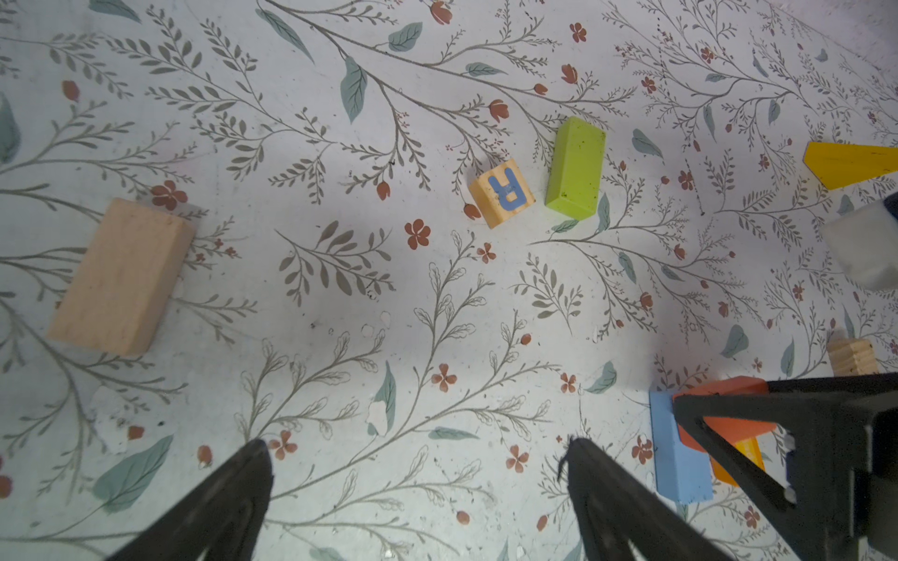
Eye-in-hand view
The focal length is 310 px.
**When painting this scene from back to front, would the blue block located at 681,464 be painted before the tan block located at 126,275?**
Yes

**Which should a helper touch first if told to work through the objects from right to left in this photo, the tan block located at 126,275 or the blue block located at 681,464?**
The blue block

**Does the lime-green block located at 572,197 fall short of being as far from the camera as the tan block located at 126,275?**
No

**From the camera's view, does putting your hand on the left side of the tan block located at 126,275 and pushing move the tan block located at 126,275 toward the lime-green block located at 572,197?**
Yes

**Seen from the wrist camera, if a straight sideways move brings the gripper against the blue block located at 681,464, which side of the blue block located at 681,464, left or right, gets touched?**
Left

